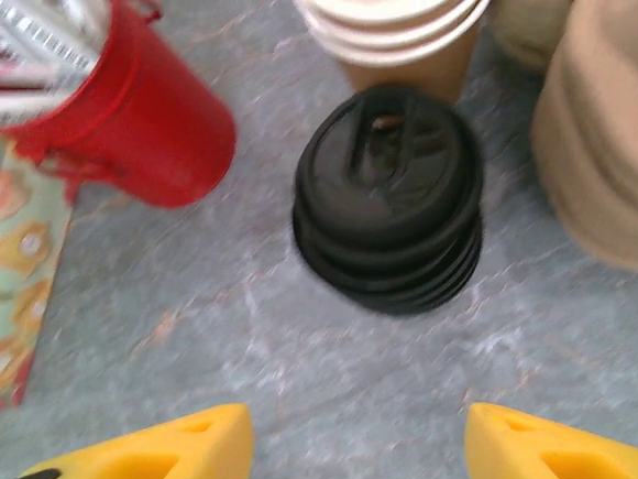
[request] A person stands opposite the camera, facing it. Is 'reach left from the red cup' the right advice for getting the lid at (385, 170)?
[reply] Yes
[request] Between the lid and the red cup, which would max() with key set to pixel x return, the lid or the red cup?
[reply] The lid
